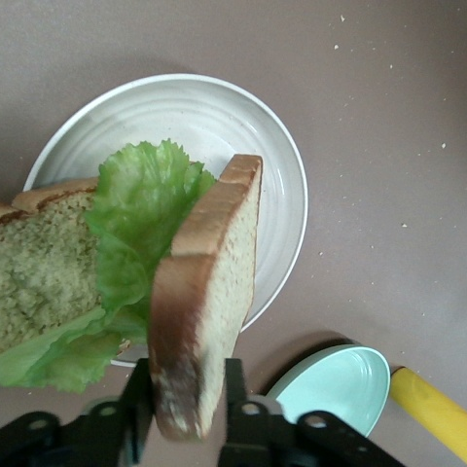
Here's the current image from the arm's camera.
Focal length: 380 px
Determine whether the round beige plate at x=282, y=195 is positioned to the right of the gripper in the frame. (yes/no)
yes

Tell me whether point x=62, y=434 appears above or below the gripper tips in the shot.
below

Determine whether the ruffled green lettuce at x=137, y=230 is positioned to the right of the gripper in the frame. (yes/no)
no

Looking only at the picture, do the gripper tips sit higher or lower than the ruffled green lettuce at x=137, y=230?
lower

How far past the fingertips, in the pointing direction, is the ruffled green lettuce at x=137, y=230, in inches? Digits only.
0.9

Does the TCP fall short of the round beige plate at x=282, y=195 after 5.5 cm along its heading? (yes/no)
yes

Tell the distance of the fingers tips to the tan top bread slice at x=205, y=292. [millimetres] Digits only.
65

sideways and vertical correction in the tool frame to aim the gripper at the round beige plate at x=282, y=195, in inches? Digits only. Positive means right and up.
2.5, 3.3

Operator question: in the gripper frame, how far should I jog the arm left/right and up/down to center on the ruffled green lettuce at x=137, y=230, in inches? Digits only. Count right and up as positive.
-1.0, 2.5

